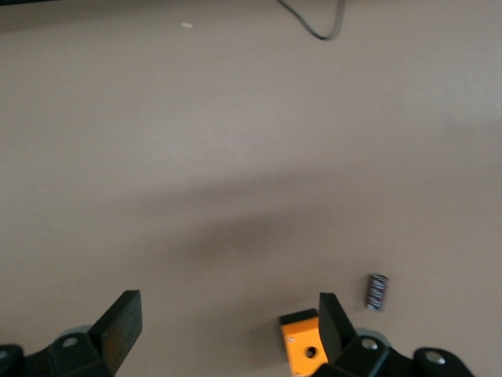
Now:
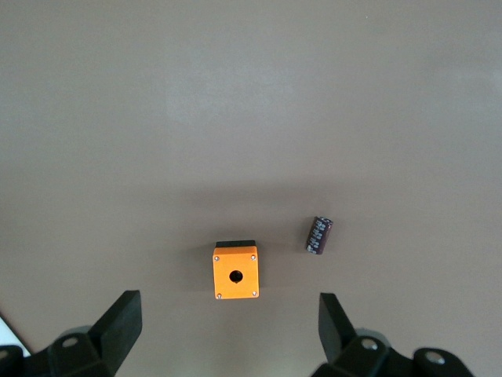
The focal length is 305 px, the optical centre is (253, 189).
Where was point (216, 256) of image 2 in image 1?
[289, 336]
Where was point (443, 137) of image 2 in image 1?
[472, 181]
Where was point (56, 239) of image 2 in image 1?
hidden
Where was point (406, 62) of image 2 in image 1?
[429, 120]
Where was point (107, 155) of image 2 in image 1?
[163, 254]
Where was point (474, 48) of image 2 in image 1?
[484, 98]
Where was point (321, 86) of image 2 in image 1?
[357, 155]
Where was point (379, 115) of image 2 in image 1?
[412, 171]
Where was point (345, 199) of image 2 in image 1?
[394, 253]
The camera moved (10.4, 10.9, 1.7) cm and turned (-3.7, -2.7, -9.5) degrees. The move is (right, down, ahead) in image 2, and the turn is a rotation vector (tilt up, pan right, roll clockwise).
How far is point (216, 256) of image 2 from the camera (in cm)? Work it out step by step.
In image 1: (289, 336)
Lens distortion: small
Corrected for the turn = (289, 336) rotated by (3.7, 2.7, 9.5) degrees = (280, 318)
Shift in x = 280 - 216 = 64 px
Pixels from centre = 280 - 253 = 27 px
Depth = (focal length * move right - pixels from centre * move ahead) / shift = (305 * 10.4 - 27 * 1.7) / 64 = (3172 - 45.9) / 64 = 3126.1 / 64 = 48.8 cm
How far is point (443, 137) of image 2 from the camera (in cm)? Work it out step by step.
In image 1: (472, 181)
Lens distortion: small
Corrected for the turn = (472, 181) rotated by (3.7, 2.7, 9.5) degrees = (494, 200)
Shift in y = 200 - 137 = 63 px
Pixels from centre = 200 - 189 = 11 px
Depth = (focal length * move down - pixels from centre * move ahead) / shift = (305 * 10.9 - 11 * 1.7) / 63 = (3324.5 - 18.7) / 63 = 3305.8 / 63 = 52.5 cm
